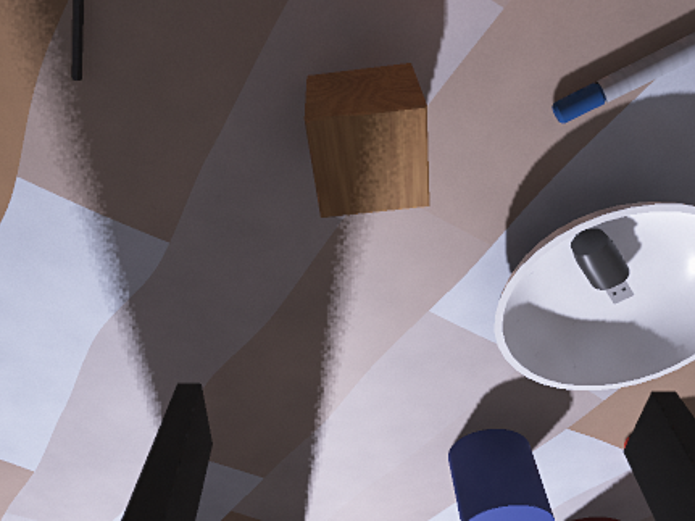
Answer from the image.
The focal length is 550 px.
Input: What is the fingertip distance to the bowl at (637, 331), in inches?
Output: approx 6.4 inches
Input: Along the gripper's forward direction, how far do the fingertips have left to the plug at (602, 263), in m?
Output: Around 0.084 metres forward.
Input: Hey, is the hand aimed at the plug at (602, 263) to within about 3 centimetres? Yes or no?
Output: no
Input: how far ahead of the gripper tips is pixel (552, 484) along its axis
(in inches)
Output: I'd say 4.3 inches.
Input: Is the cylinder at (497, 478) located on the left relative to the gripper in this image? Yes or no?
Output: no
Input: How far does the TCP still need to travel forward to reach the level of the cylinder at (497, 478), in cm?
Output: 8.1 centimetres forward.
